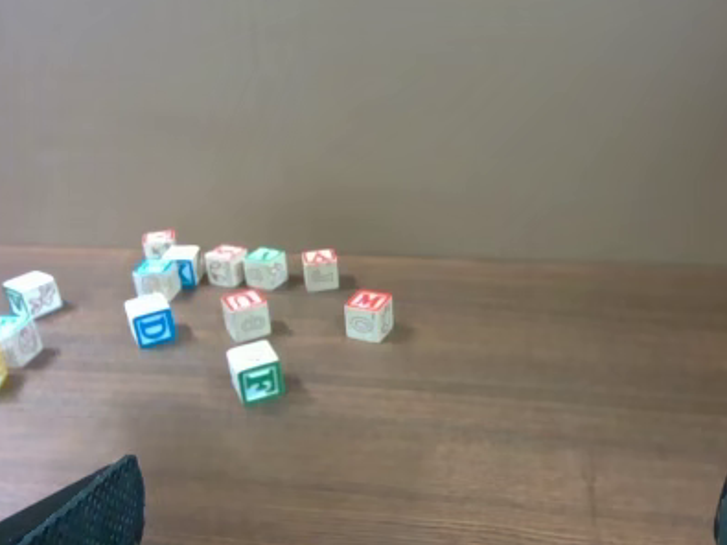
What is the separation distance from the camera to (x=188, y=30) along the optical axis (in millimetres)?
582

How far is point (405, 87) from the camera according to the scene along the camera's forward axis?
22.28 inches

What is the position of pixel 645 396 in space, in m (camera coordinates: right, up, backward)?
(0.199, -0.088, -0.400)

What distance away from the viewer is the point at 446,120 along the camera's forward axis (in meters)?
0.57

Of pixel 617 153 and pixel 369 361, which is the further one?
pixel 617 153

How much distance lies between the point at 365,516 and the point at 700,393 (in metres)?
0.25

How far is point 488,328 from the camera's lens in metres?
0.50

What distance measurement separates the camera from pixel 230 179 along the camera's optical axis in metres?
0.64

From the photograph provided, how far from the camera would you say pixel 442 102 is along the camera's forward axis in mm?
565

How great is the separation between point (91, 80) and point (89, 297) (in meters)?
0.22

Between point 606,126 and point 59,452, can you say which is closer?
point 59,452

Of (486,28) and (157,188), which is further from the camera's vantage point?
(157,188)

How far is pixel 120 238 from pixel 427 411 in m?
0.45

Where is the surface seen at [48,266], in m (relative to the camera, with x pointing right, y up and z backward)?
(-0.327, 0.007, -0.664)

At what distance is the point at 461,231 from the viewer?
24.38 inches

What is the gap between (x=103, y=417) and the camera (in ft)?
1.38

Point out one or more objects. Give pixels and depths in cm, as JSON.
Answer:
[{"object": "cubes", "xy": [256, 376], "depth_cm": 41.8}]

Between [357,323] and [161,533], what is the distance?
0.706 feet
